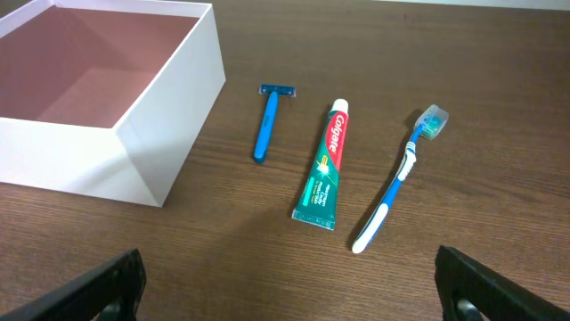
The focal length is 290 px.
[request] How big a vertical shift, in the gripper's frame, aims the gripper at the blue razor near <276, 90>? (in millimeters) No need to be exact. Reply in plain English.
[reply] The gripper's vertical error to the blue razor near <276, 90>, expressed in its own frame, is 4 millimetres up.
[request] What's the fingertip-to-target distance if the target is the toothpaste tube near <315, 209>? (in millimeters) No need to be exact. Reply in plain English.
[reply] Straight-line range from the fingertips to the toothpaste tube: 143 millimetres.
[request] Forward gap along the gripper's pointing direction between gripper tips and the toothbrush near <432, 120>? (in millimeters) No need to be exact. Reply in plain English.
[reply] Projected onto the approach axis, the distance from the fingertips to the toothbrush near <432, 120> comes to 215 millimetres.
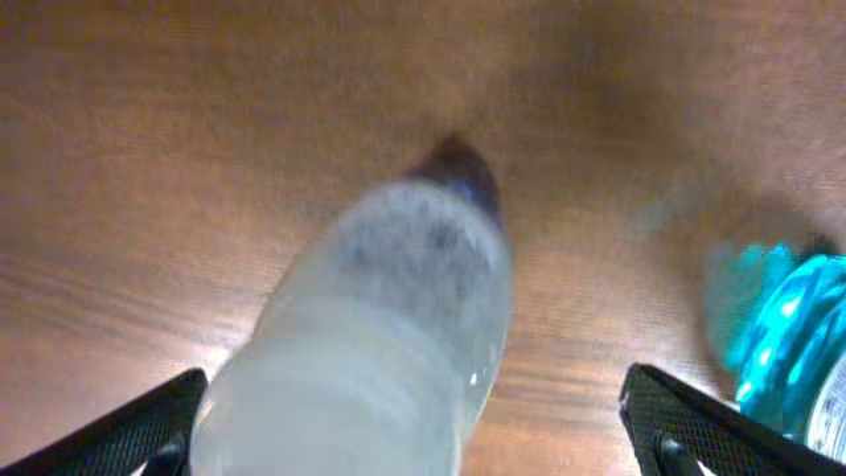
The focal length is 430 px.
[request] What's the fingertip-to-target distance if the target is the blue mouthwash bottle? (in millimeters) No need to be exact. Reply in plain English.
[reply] Straight-line range from the fingertips to the blue mouthwash bottle: 155 millimetres.
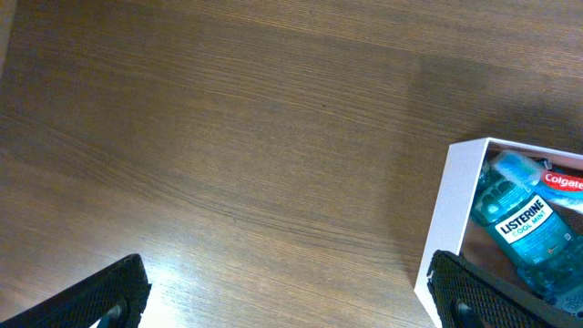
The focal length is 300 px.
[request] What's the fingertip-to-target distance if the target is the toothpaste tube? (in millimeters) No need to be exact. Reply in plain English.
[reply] Straight-line range from the fingertips to the toothpaste tube: 342 millimetres.
